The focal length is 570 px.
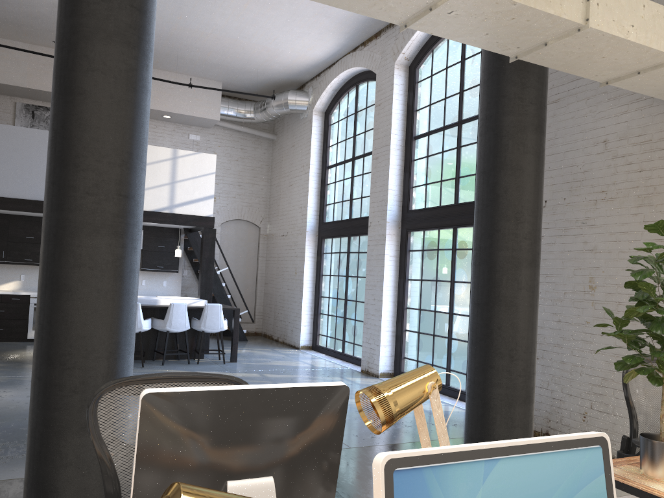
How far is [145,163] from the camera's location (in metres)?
3.35

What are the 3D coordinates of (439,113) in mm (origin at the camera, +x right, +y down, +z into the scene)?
(1523, -2041, 8110)

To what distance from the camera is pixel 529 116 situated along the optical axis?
4.43m

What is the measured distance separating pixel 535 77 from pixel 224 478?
413 centimetres

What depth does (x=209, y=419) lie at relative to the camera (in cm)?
123

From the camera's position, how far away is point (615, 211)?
5097 mm

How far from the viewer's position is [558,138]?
18.8 feet

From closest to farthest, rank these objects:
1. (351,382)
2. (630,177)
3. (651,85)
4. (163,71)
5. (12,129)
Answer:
(651,85) < (630,177) < (351,382) < (12,129) < (163,71)

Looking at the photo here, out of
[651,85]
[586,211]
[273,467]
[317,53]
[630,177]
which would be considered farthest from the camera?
[317,53]

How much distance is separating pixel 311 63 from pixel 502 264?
755cm

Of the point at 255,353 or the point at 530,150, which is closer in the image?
the point at 530,150

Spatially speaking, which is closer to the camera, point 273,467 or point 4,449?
point 273,467

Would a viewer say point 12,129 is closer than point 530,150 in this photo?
No

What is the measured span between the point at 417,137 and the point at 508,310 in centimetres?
471

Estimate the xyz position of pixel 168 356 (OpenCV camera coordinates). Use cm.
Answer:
(-260, 158, 918)

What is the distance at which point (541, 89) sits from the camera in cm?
448

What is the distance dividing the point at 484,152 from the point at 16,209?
732 cm

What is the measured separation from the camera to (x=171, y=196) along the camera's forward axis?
978 centimetres

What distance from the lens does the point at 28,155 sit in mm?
8837

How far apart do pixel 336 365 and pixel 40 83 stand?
747 centimetres

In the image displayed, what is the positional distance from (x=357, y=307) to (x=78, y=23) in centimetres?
738

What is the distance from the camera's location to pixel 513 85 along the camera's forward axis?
444cm

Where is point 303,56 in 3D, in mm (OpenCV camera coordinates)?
(-512, -3652, 10438)
